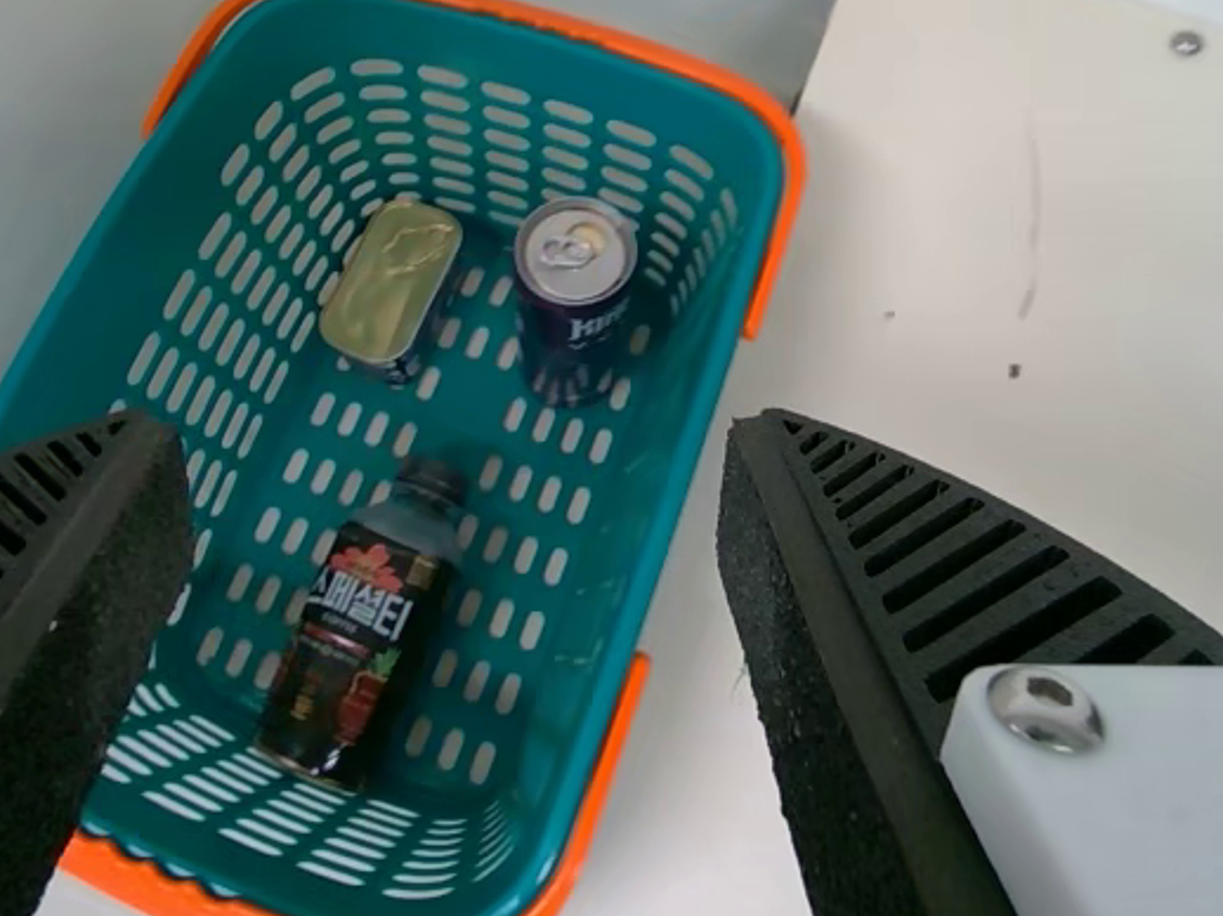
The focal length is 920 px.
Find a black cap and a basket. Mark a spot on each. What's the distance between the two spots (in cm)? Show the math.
Black cap: pixel (435, 478), depth ≈ 48.5 cm
Basket: pixel (331, 93), depth ≈ 48.7 cm
Offset across the image ≈ 21.0 cm
Depth offset = 48.7 - 48.5 = 0.2 cm
Distance = √(offset across the image² + depth offset²) = √(21.0² + 0.2²) = 21.0 cm
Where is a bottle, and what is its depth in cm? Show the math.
Pixel: (371, 607)
Edge pixels: (307, 776), (431, 462)
Size in the image = √((431 - 307)² + (776 - 462)²) = 338 px
Physical size ≈ 16.1 cm
Distance from the camera = focal length × physical size / size in the image = 920 × 16.1 / 338 = 43.8 cm
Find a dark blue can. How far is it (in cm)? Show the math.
Pixel: (577, 246)
Edge pixels: (522, 303), (626, 303)
Size in the image = 626 - 522 = 104 px
Physical size ≈ 4.7 cm
Distance from the camera = focal length × physical size / size in the image = 920 × 4.7 / 104 = 41.6 cm
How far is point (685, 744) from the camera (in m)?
0.356
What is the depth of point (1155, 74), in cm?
45.3
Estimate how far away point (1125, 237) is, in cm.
42.4
